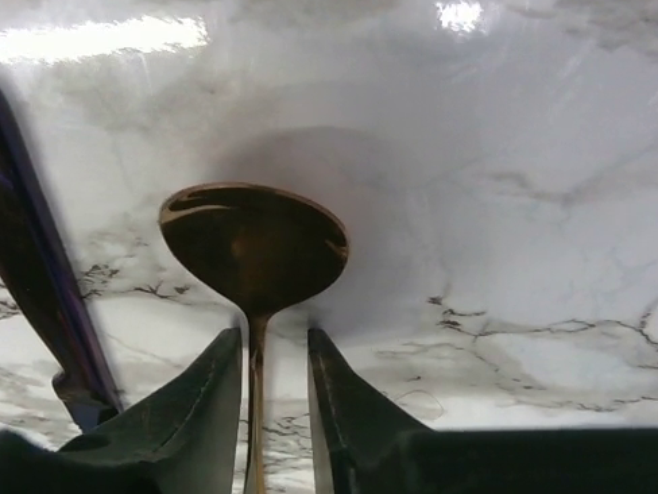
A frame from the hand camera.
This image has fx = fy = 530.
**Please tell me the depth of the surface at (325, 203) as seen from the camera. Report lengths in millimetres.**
~117 millimetres

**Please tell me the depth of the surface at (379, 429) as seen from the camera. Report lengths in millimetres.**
~79 millimetres

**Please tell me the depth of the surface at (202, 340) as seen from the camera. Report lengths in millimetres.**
~153 millimetres

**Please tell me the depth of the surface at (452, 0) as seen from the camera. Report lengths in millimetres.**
~89 millimetres

